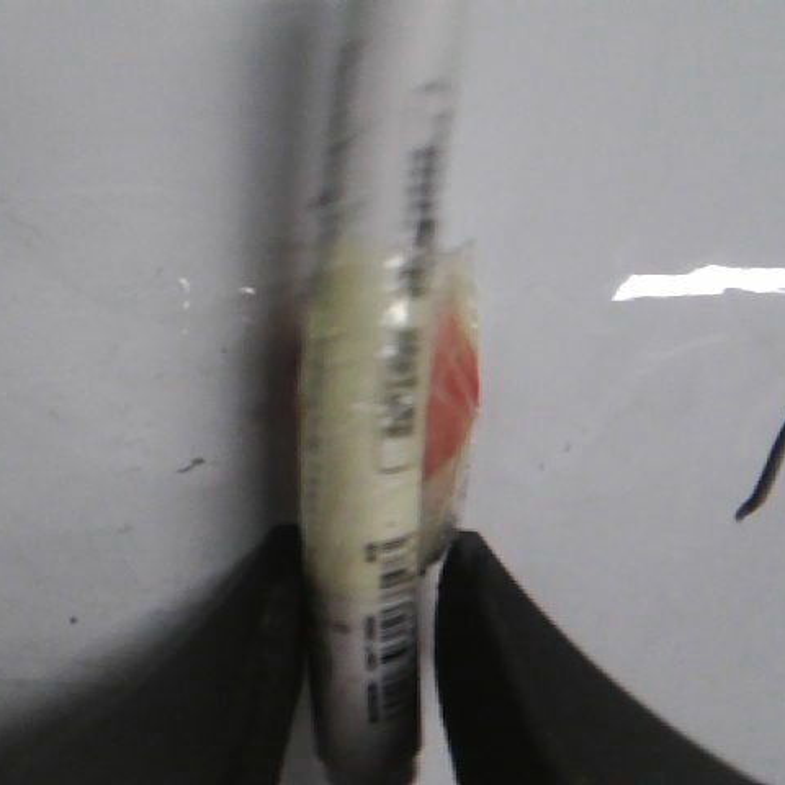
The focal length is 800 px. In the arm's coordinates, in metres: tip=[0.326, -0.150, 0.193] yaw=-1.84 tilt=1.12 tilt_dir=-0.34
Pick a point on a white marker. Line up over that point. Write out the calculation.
White marker: pixel (381, 493)
Where the gripper would land: (370, 589)
Gap right in the picture ≈ -0.005 m
Gap up in the picture ≈ -0.004 m
Picture right, in the arm's axes = (cos(yaw), sin(yaw)) = (cos(-1.84), sin(-1.84)) = (-0.266, -0.964)
Picture up, in the arm's axes = (-sin(yaw), cos(yaw)) = (0.964, -0.266)
Move = gap right * picture right + gap up * picture up = -0.005 * (-0.266, -0.964) + (-0.004) * (0.964, -0.266) = (-0.003, 0.006) m
Goal = tip + move = (0.326, -0.150) + (-0.003, 0.006) = (0.323, -0.144) m
Length of the move = sqrt((-0.003)^2 + 0.006^2) = 0.007 m
Lined up already (within 0.02 m)? 0.007 < 0.02, so yes
